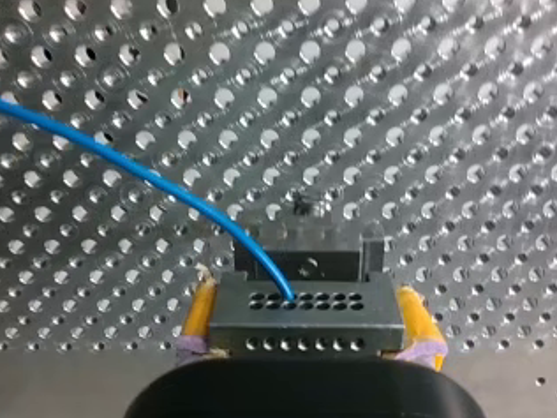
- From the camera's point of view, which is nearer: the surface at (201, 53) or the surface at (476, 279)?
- the surface at (201, 53)
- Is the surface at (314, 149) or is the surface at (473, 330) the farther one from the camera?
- the surface at (473, 330)
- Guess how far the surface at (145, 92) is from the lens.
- ~0.251 meters
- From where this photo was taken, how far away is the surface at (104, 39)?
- ~0.241 meters
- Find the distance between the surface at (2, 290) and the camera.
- ~0.308 meters
